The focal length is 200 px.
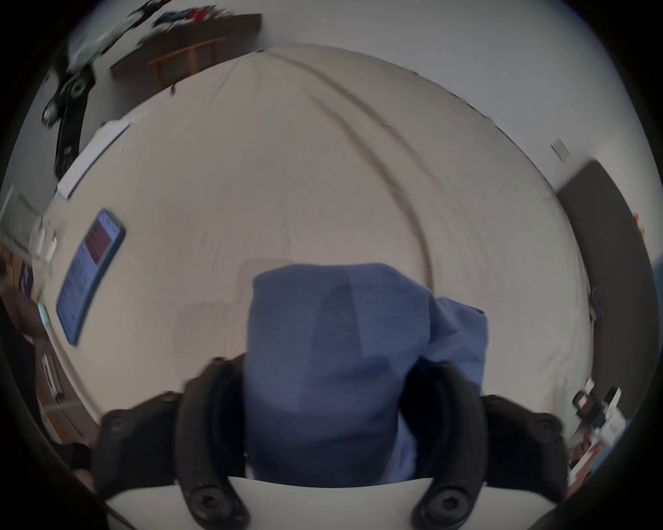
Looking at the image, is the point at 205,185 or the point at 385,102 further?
the point at 385,102

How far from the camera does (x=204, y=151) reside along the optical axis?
176 mm

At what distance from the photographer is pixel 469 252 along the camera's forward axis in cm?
19.5

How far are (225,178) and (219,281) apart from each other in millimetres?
107

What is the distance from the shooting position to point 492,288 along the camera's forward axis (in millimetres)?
185

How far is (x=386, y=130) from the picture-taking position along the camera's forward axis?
25.3cm

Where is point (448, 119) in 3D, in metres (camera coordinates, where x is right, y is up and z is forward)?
(0.320, 0.405, 0.378)

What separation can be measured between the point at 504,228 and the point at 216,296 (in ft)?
1.29

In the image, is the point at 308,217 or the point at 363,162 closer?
the point at 308,217

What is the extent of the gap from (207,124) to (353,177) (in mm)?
230

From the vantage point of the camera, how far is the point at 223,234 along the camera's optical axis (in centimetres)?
14.7

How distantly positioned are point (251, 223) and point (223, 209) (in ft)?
0.11

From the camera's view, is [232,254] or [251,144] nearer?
[232,254]

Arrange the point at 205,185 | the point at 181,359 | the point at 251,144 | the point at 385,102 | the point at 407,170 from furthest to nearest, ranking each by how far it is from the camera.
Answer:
the point at 385,102 > the point at 407,170 > the point at 251,144 > the point at 205,185 > the point at 181,359

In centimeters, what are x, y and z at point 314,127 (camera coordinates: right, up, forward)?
(-2.4, 18.5, 22.0)

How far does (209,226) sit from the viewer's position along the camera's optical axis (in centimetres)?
14.7

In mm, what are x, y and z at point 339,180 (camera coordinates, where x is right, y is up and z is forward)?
(7, 88, 190)

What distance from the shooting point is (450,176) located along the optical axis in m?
0.24

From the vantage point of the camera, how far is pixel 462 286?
175mm

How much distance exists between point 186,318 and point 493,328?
11.72 inches

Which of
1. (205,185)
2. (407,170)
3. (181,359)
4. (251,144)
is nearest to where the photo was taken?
(181,359)

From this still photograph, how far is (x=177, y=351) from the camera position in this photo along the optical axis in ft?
0.35

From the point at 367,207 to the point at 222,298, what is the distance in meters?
0.15
